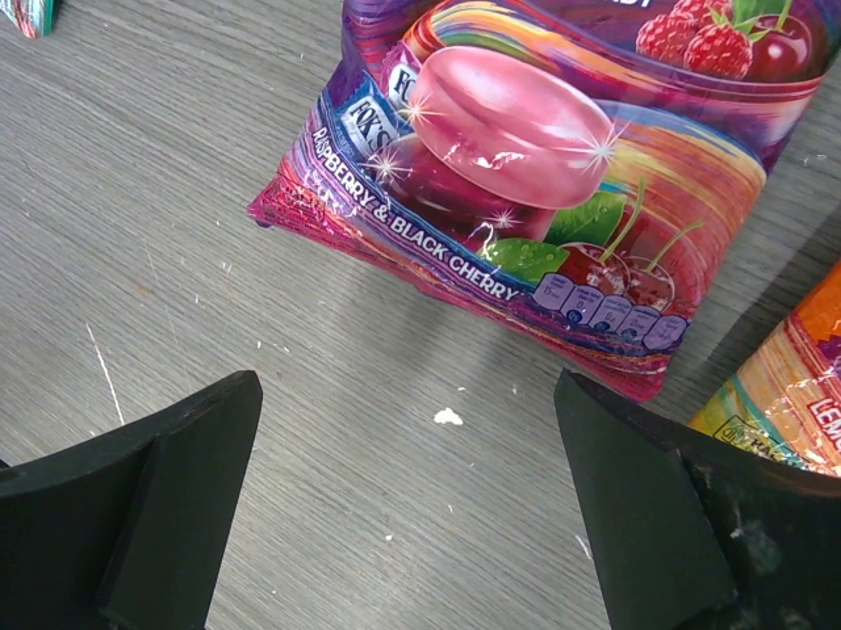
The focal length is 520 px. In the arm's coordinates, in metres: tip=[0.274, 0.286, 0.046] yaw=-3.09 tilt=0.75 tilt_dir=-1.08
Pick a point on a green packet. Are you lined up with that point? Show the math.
Green packet: pixel (28, 20)
Where the gripper would land if it went straight down: (443, 352)
Error right in the picture ≈ -0.169 m
Error up in the picture ≈ 0.122 m
Picture right, in the arm's axes = (cos(yaw), sin(yaw)) = (cos(-3.09), sin(-3.09)) = (-0.999, -0.052)
Picture up, in the arm's axes = (-sin(yaw), cos(yaw)) = (0.052, -0.999)
Move = error right * picture right + error up * picture up = -0.169 * (-0.999, -0.052) + 0.122 * (0.052, -0.999) = (0.175, -0.113) m
Target = tip + move = (0.274, 0.286) + (0.175, -0.113) = (0.449, 0.173) m
Distance to move = sqrt(0.175^2 + (-0.113)^2) = 0.208 m
Lined up (within 0.02 m)? 0.208 >= 0.02, so no
